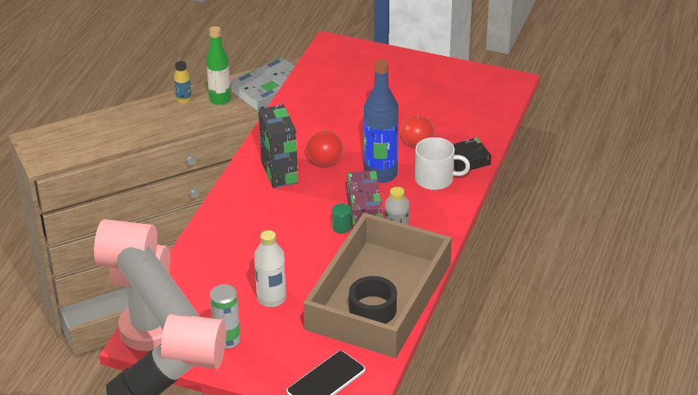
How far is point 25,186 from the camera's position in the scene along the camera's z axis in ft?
13.492

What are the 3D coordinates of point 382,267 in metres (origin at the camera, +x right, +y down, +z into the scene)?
(0.070, 0.148, 3.226)

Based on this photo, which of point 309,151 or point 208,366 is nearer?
point 208,366

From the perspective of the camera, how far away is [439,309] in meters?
4.478

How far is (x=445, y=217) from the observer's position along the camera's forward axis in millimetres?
3352

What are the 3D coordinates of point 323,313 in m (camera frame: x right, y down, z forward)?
(-0.050, 0.231, 3.038)

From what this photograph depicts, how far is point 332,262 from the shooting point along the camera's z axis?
3135 millimetres

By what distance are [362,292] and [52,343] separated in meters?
1.534

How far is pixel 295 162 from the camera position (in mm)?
3406

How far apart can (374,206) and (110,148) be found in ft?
3.605

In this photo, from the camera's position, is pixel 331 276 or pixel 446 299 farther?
pixel 446 299

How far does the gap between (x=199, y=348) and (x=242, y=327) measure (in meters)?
0.427

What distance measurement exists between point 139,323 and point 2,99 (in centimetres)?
245.4

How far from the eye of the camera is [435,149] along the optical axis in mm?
3457

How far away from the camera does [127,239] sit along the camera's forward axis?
2.821 m

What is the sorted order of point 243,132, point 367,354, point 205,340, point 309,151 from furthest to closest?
1. point 243,132
2. point 309,151
3. point 367,354
4. point 205,340

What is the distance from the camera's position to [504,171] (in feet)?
16.272
